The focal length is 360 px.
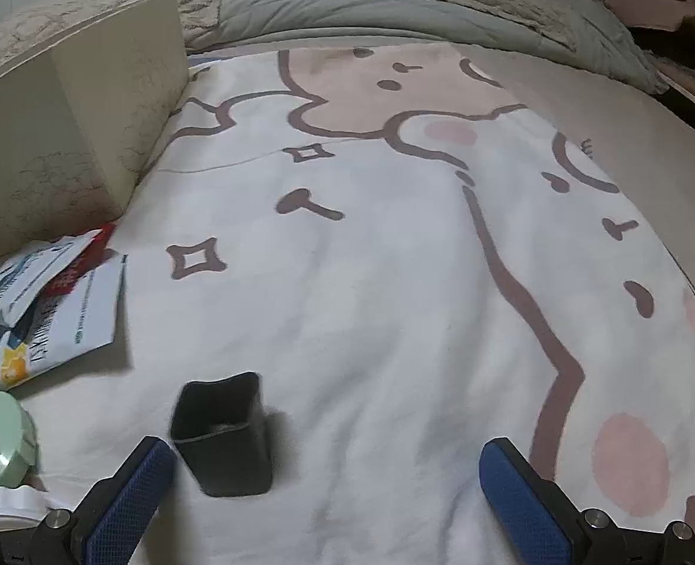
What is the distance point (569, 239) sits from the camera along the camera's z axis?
0.17 m

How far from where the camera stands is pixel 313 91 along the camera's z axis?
312 millimetres

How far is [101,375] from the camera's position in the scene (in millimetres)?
114

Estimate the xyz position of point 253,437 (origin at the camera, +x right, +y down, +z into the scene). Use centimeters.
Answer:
(-2.4, 3.9, 8.5)

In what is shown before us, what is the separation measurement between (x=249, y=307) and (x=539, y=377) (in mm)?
116

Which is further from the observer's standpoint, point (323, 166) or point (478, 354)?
point (323, 166)

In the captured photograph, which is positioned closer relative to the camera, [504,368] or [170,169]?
[504,368]

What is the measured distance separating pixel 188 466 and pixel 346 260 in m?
0.10

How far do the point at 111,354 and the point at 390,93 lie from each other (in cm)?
30.8

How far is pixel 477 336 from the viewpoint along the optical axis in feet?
0.43

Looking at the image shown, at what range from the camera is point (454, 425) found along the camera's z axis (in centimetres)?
10.9

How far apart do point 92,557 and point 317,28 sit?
776 mm

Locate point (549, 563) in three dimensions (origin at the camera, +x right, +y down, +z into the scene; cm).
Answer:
(4.9, 6.2, 5.5)

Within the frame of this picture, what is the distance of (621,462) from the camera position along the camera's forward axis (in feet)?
0.31

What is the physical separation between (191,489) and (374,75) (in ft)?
1.26

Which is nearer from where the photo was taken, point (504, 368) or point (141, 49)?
point (504, 368)

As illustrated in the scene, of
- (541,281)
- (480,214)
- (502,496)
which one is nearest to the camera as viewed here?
(502,496)

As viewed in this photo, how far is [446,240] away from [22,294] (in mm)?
196

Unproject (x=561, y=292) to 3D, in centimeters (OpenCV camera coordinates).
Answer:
(10.0, 0.2, 14.9)

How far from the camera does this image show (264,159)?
21.8 cm

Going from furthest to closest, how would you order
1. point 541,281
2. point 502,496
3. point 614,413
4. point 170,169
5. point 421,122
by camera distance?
1. point 421,122
2. point 170,169
3. point 541,281
4. point 614,413
5. point 502,496

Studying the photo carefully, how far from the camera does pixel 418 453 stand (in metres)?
0.10

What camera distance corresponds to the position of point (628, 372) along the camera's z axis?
0.12 metres
